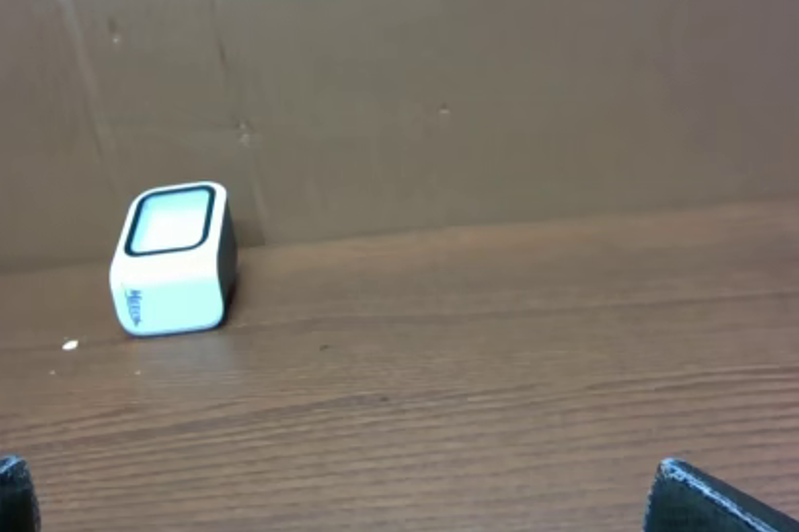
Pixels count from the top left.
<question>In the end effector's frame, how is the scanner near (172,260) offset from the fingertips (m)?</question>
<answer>left 0.134 meters / down 0.137 meters / forward 0.388 meters</answer>
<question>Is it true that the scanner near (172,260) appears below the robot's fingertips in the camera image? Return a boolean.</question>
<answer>false</answer>
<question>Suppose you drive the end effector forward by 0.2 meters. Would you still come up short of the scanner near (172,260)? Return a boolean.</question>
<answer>true</answer>
